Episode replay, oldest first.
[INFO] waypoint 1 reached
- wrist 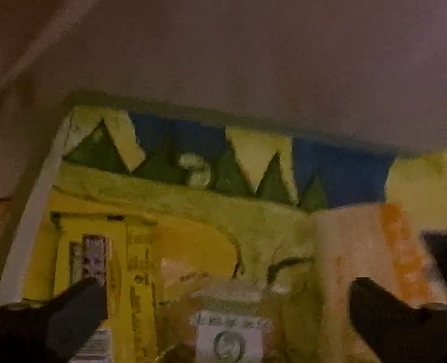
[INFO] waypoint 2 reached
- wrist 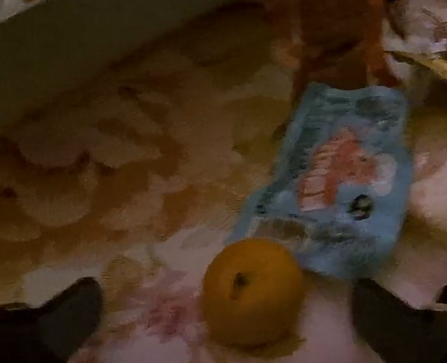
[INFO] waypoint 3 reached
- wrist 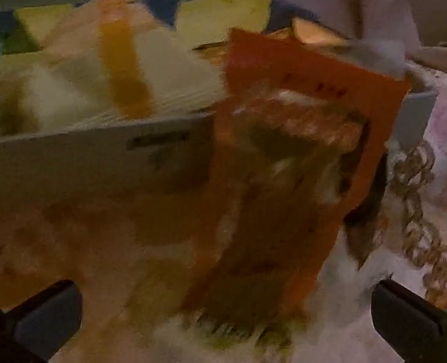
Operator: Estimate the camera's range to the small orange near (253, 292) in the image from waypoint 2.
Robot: The small orange near (253, 292) in the image from waypoint 2 sits about 5.4 inches away.
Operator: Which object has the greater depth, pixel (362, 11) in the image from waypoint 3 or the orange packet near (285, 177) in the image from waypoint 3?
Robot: Pixel (362, 11) in the image from waypoint 3 is further.
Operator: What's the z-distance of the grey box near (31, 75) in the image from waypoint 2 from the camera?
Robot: 5.3 inches, roughly.
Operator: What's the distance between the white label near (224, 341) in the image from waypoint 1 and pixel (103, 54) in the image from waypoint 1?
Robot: roughly 10.4 inches
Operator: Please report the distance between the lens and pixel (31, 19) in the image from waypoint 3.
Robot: That's 13.4 inches.
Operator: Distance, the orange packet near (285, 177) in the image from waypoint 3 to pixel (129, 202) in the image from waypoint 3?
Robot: About 3.2 inches, straight-line.
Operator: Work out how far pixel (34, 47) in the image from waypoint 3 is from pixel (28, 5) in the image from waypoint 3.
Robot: Somewhere around 2.0 inches.
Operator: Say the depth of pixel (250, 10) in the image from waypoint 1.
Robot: It's about 14.6 inches away.
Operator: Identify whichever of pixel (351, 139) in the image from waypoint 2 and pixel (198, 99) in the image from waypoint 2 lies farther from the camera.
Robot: The farther one is pixel (198, 99) in the image from waypoint 2.
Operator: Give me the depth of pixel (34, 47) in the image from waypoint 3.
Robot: The depth is 12.9 inches.
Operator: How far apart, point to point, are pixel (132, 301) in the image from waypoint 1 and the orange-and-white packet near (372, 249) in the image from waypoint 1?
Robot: That's roughly 4.5 inches.
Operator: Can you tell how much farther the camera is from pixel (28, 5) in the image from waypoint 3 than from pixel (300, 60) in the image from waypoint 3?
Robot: About 6.9 inches further away.
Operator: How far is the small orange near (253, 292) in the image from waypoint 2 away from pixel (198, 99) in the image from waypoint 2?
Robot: Roughly 4.4 inches in a straight line.
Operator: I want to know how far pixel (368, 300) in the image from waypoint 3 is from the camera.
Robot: Close to 9.2 inches.
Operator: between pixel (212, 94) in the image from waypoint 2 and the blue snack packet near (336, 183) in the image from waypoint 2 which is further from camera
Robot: Pixel (212, 94) in the image from waypoint 2.
